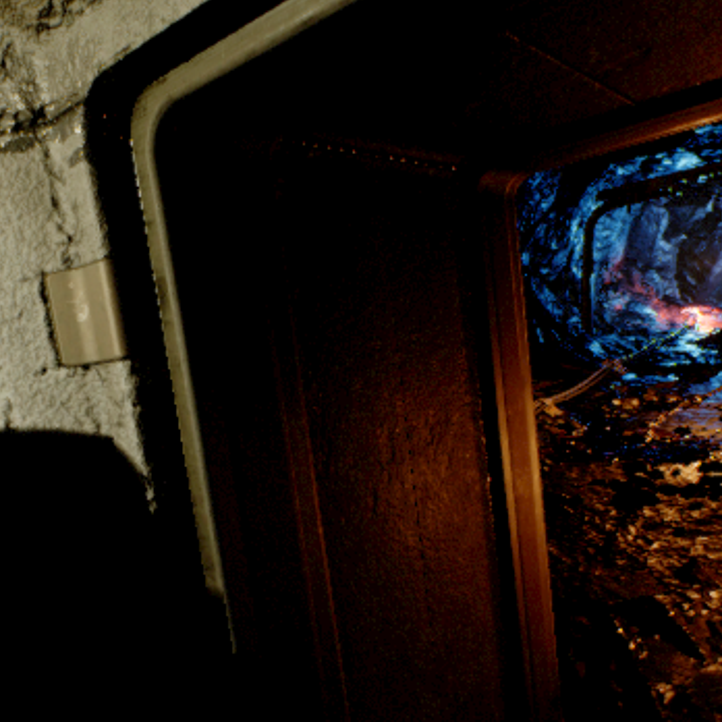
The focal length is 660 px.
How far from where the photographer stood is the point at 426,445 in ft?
7.17

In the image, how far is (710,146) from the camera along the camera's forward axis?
46.5 feet

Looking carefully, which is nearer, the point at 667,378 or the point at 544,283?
the point at 667,378

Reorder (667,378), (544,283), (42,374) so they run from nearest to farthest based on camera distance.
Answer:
(42,374)
(667,378)
(544,283)

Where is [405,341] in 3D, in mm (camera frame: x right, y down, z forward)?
(120, -45, 2123)

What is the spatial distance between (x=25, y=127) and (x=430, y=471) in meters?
1.52

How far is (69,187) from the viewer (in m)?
1.25

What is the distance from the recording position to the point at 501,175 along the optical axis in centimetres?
257

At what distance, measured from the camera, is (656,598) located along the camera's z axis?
13.0 feet

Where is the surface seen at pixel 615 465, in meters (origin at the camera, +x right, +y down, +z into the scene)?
(2.48, 1.12, 7.16)

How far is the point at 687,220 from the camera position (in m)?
21.9

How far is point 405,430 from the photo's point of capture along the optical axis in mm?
2084

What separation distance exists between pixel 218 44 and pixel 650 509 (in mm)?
5310

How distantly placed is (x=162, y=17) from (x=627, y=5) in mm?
859

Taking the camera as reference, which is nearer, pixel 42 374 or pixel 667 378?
pixel 42 374

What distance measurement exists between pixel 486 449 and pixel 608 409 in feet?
27.3

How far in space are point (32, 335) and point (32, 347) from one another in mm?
25

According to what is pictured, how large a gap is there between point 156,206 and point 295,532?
2.58ft

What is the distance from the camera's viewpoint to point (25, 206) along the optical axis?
1.25 meters

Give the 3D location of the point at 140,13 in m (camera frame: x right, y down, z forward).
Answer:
(-0.36, -0.55, 1.09)

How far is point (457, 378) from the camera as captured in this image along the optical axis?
7.86 feet

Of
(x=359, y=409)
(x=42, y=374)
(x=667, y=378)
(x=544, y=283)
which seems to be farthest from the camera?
(x=544, y=283)
